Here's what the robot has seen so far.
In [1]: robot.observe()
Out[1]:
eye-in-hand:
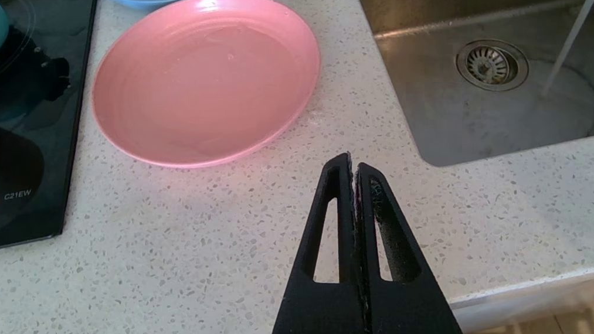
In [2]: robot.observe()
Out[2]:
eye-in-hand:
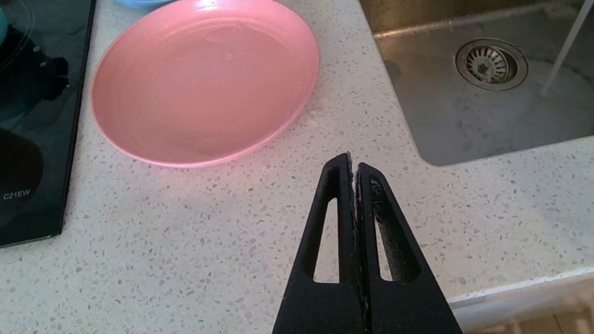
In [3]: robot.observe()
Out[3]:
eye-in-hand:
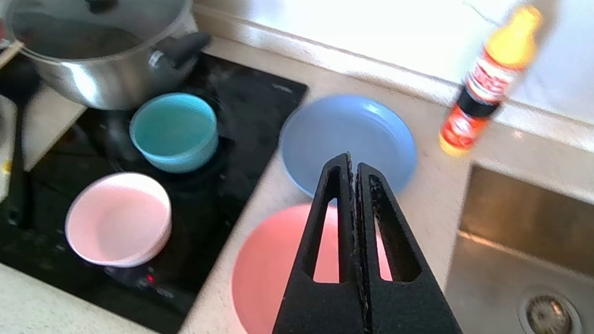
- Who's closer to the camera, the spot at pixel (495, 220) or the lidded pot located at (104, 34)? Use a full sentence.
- Looking at the spot at pixel (495, 220) and the lidded pot located at (104, 34), the camera sits closer to the lidded pot located at (104, 34).
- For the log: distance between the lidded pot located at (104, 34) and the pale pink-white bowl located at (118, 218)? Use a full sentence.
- distance from the lidded pot located at (104, 34) to the pale pink-white bowl located at (118, 218) is roughly 24 centimetres
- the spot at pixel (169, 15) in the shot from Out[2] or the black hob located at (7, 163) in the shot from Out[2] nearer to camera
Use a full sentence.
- Of the spot at pixel (169, 15) in the shot from Out[2] and the black hob located at (7, 163) in the shot from Out[2], the camera is closer to the black hob located at (7, 163) in the shot from Out[2].
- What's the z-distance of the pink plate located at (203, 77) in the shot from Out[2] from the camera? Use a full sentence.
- From where the picture was taken, the pink plate located at (203, 77) in the shot from Out[2] is about 37 centimetres away.
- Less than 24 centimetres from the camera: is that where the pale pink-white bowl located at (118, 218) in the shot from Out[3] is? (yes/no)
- No.
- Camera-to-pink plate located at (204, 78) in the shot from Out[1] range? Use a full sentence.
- The z-distance from the camera to the pink plate located at (204, 78) in the shot from Out[1] is 37 centimetres.
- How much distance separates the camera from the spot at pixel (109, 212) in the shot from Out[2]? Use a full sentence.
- The distance between the lens and the spot at pixel (109, 212) in the shot from Out[2] is 30 centimetres.
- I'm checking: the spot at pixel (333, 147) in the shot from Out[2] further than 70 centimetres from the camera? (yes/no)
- No.
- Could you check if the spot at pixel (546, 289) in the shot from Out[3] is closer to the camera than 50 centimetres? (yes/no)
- No.
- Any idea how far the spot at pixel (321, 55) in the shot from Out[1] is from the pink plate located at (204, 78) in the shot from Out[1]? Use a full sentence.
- The spot at pixel (321, 55) in the shot from Out[1] and the pink plate located at (204, 78) in the shot from Out[1] are 11 centimetres apart.
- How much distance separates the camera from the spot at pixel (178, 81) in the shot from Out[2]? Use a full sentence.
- Relative to the camera, the spot at pixel (178, 81) in the shot from Out[2] sits at a depth of 37 centimetres.
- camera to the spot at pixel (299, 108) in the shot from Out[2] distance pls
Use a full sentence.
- The z-distance from the camera to the spot at pixel (299, 108) in the shot from Out[2] is 30 centimetres.
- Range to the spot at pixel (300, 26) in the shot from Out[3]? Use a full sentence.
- In camera coordinates, the spot at pixel (300, 26) in the shot from Out[3] has a depth of 65 centimetres.
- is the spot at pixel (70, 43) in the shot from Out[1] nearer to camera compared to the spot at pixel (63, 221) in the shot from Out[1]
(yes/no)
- No.
